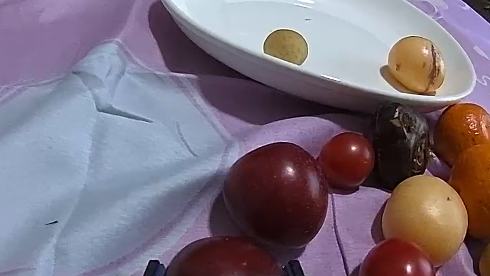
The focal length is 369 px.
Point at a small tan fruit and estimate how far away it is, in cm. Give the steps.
Pixel: (285, 46)
Edges: (266, 37), (308, 53)
Apparent size = √((308 − 266)² + (53 − 37)²) = 45 px
Actual size ≈ 2.7 cm
Distance = focal length × actual size ÷ apparent size = 369 × 2.7 ÷ 45 = 22.1 cm
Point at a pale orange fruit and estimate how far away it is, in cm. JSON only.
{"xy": [416, 64], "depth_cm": 22.1}
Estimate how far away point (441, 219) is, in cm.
13.7
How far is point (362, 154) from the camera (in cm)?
16.2
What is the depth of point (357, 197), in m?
0.169
